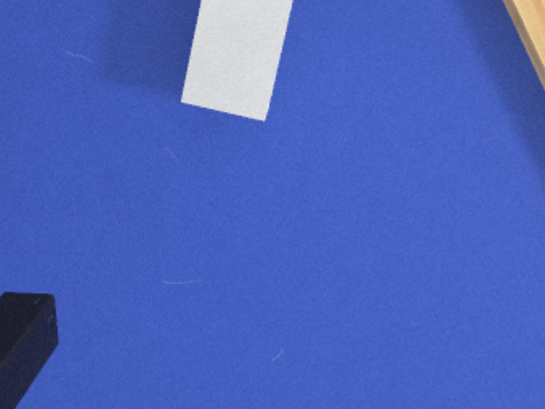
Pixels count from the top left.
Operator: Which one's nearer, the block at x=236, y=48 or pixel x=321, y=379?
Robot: block at x=236, y=48
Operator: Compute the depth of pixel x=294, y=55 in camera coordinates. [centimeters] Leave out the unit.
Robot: 33.4
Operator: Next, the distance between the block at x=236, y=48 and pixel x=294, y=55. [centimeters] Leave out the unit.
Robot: 3.8
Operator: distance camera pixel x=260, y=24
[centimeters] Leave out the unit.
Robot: 30.2
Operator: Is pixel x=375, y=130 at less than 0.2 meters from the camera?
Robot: no
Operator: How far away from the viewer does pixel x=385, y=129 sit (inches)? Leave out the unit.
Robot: 13.5
